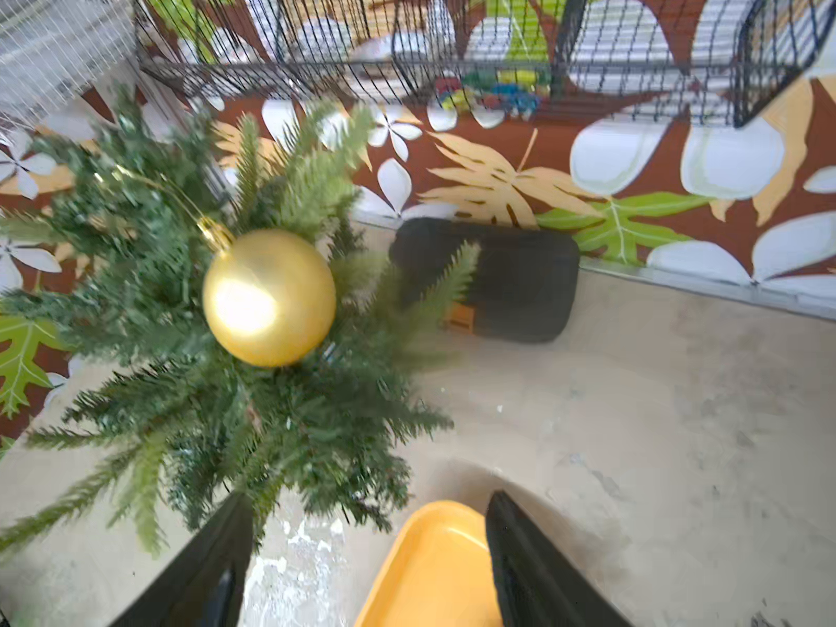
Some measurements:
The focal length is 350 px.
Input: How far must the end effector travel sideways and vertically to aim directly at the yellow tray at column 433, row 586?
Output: right by 0.066 metres, down by 0.302 metres
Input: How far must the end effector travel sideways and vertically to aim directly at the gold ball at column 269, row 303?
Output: left by 0.040 metres, up by 0.028 metres
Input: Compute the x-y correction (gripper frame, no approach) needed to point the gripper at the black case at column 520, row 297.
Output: right by 0.183 metres, down by 0.087 metres
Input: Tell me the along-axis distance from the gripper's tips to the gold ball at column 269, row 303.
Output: ~0.064 metres
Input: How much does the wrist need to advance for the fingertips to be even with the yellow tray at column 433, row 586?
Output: ~0.141 metres
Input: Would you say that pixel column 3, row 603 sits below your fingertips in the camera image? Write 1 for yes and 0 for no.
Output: 1
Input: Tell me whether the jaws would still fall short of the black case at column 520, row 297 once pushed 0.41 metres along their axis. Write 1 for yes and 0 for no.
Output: 0
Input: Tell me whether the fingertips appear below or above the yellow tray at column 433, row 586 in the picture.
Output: above
